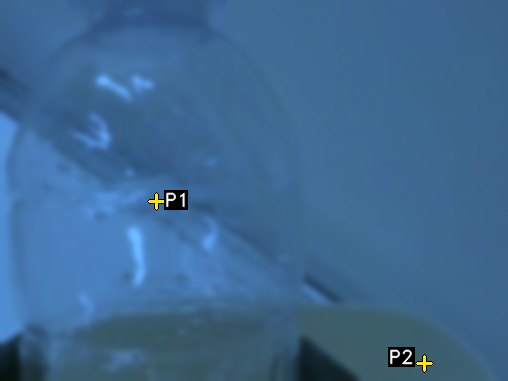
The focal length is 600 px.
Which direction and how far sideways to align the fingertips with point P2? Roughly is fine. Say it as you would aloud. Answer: five inches right
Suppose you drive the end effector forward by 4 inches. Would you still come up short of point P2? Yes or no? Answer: no
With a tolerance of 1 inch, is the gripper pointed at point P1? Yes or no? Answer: no
